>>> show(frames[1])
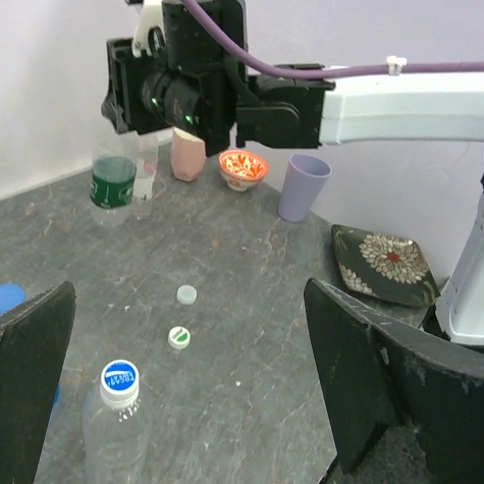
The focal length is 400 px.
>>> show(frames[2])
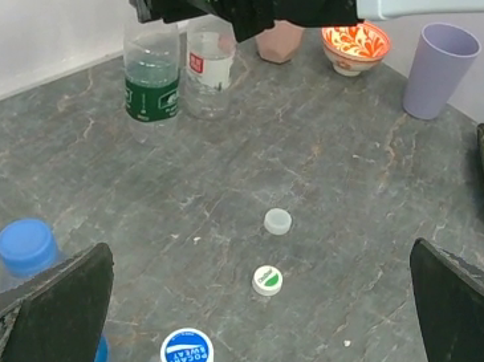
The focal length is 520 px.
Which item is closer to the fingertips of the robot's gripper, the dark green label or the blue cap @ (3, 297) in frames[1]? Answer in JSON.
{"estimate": "blue cap"}
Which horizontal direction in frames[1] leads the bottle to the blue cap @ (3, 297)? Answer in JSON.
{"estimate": "left"}
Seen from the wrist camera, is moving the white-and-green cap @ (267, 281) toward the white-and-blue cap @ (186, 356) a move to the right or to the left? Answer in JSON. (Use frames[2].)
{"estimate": "left"}
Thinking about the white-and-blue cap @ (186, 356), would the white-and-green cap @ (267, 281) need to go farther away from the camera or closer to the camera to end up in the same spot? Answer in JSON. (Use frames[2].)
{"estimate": "closer"}
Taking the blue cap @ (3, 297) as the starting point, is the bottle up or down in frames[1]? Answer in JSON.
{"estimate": "down"}
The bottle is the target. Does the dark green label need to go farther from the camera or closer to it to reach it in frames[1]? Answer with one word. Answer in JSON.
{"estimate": "closer"}
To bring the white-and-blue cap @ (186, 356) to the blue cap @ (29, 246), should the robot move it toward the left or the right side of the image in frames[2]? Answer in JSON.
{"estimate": "left"}
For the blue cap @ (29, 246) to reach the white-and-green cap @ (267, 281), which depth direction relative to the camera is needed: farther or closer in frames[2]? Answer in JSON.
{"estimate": "farther"}
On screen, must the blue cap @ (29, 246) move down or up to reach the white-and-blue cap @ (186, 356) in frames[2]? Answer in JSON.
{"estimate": "down"}
